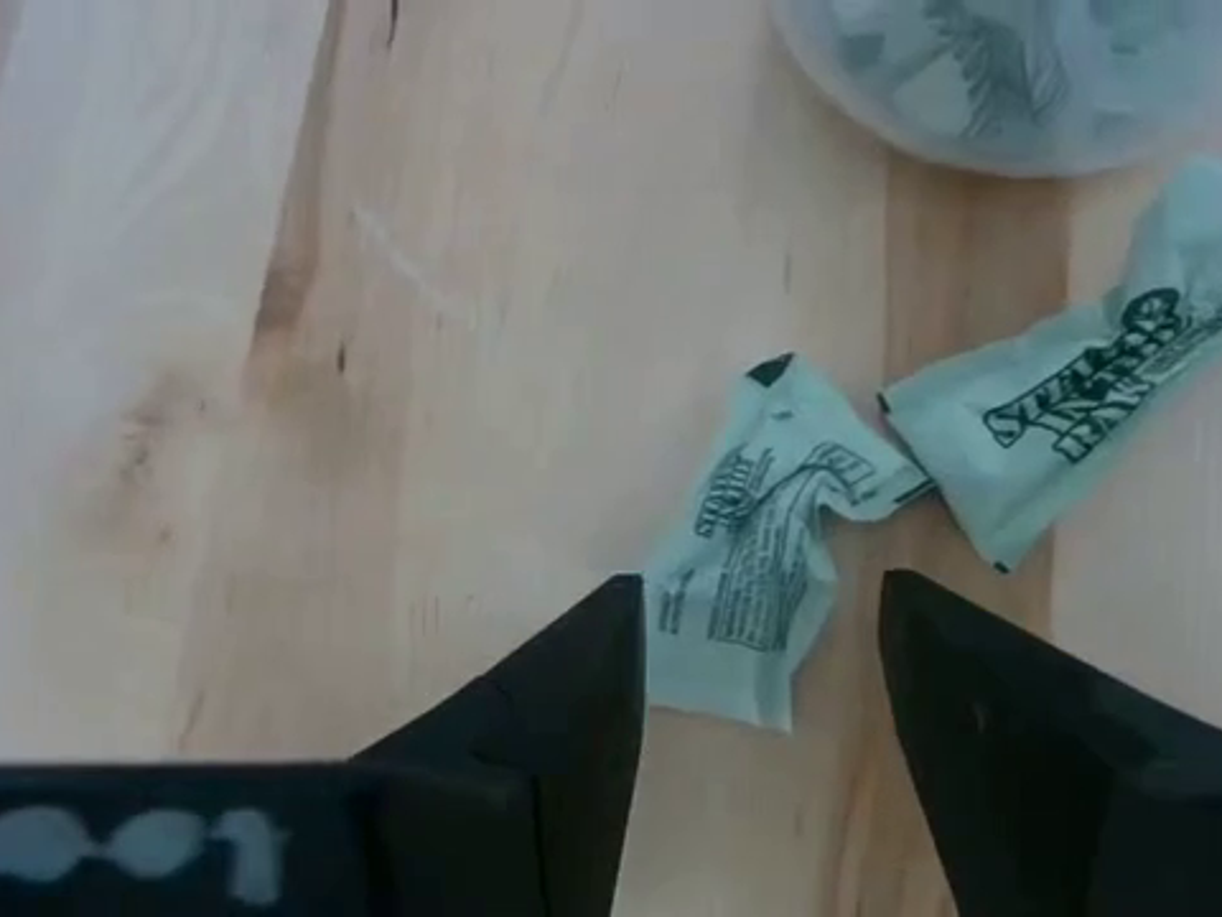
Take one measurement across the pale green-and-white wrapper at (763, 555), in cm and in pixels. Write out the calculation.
Real size: about 4.6 cm
Edge pixels: (677, 706), (850, 407)
Apparent size = sqrt((850 - 677)^2 + (706 - 407)^2) = 345 px
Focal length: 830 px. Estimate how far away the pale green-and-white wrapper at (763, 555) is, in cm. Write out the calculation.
Distance from the camera = focal length * real size / apparent size = 830 * 4.6 / 345 = 11.1 cm
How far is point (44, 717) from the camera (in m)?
0.124
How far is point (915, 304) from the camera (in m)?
0.122
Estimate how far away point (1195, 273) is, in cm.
10.6
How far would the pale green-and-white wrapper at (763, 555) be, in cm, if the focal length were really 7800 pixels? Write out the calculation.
Distance from the camera = focal length * real size / apparent size = 7800 * 4.6 / 345 = 104.0 cm
